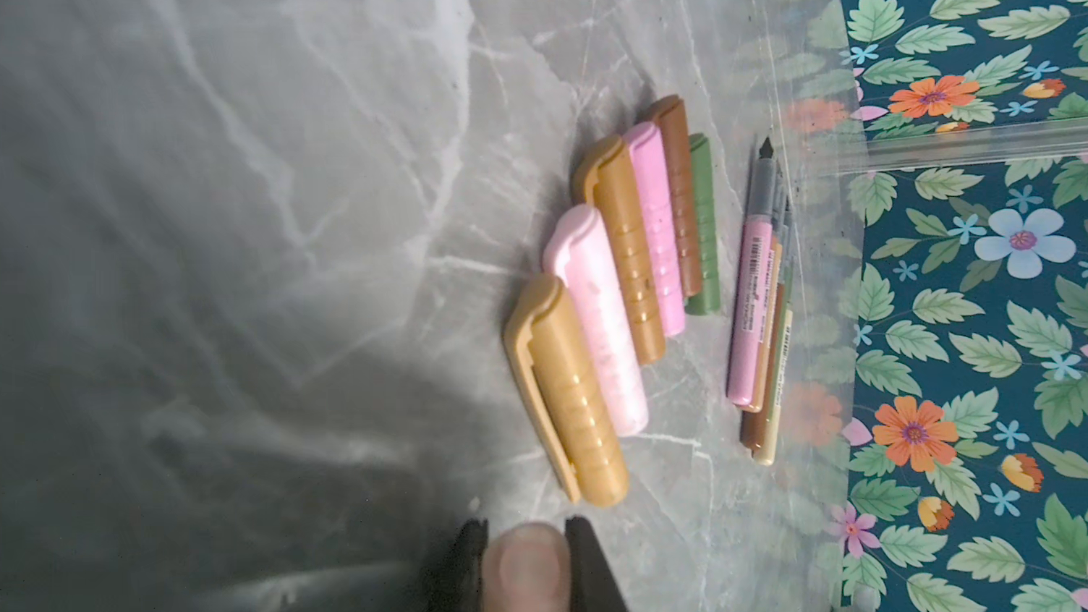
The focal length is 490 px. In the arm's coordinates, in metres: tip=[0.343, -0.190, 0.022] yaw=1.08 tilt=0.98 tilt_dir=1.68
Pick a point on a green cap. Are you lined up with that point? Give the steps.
Green cap: at (704, 303)
Where the gripper would land if it went straight down: (482, 533)
Gap right in the picture ≈ 0.097 m
Gap up in the picture ≈ 0.042 m
Picture right, in the arm's axes = (cos(yaw), sin(yaw)) = (cos(1.08), sin(1.08)) = (0.471, 0.882)
Picture up, in the arm's axes = (-sin(yaw), cos(yaw)) = (-0.882, 0.471)
Move = gap right × picture right + gap up × picture up = 0.097 × (0.471, 0.882) + 0.042 × (-0.882, 0.471) = (0.009, 0.105) m
Target = tip + move = (0.343, -0.190) + (0.009, 0.105) = (0.352, -0.085) m
Distance to move = √(0.009² + 0.105²) = 0.105 m
Lined up (within 0.02 m)? 0.105 ≥ 0.02, so no
